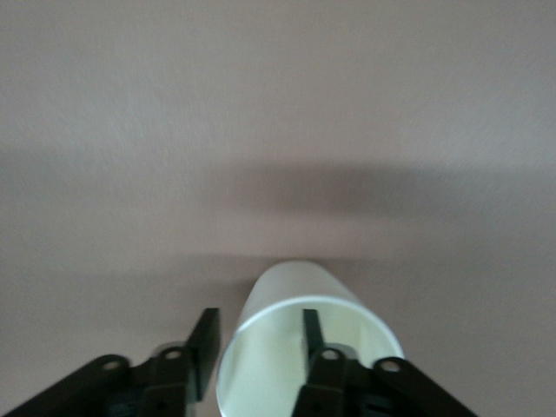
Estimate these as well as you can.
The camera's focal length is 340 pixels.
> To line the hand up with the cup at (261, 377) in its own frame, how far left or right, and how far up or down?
0.1 centimetres right; 2.3 centimetres down.
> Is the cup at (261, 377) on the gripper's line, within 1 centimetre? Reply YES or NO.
NO.
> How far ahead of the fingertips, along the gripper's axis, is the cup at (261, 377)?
0.6 centimetres.
